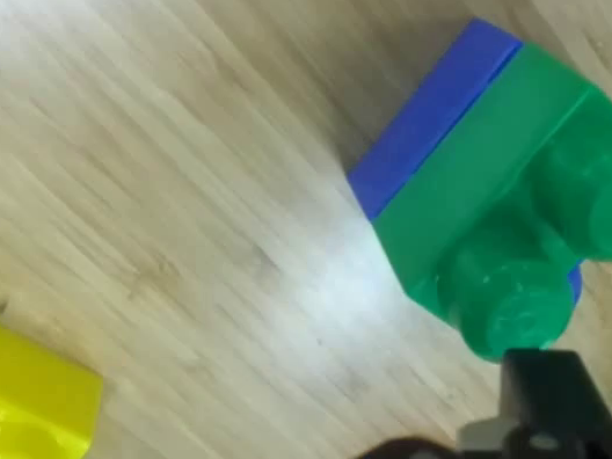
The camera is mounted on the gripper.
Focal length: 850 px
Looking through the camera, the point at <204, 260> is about 0.283 m away.
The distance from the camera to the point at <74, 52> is 0.255 m.
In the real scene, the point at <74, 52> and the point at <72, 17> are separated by 0.010 m, point to point.
